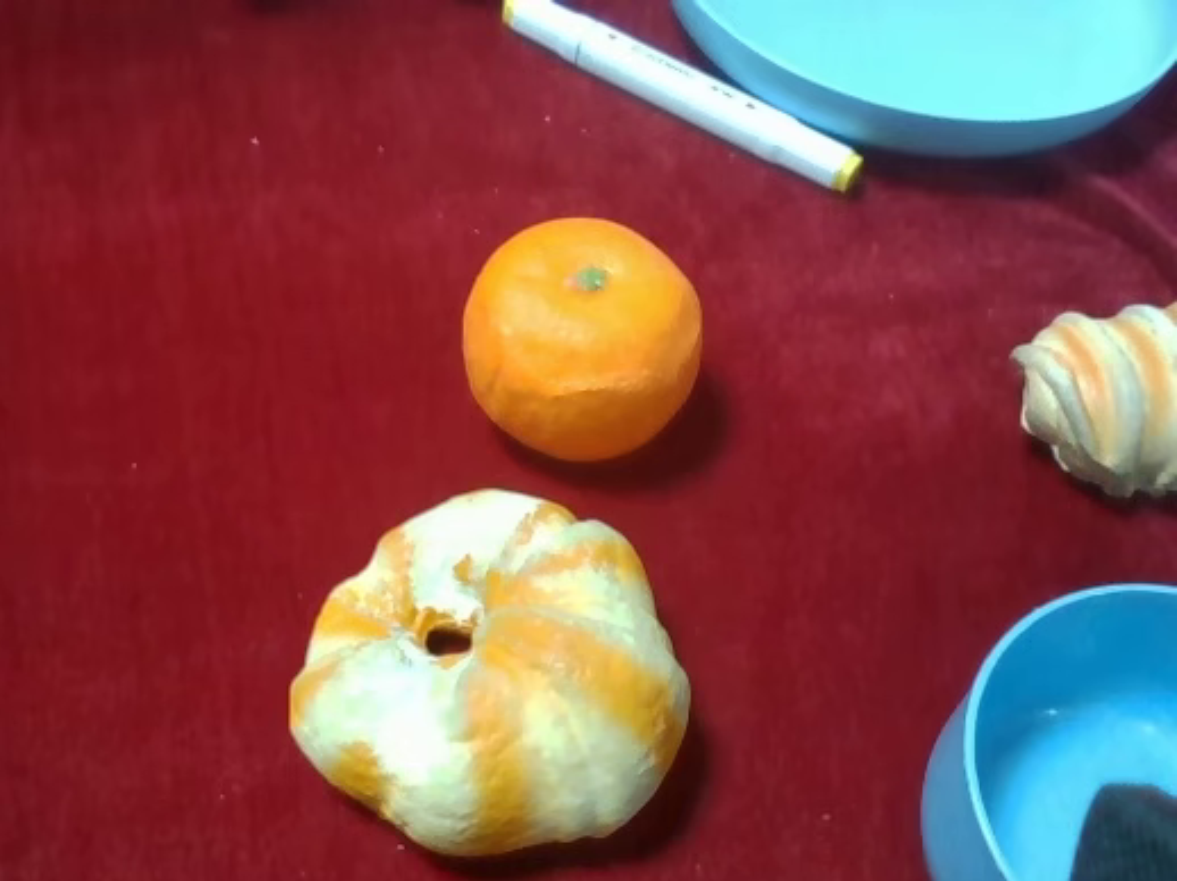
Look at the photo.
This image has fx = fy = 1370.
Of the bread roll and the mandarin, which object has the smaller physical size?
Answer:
mandarin
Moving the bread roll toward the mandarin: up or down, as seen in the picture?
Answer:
up
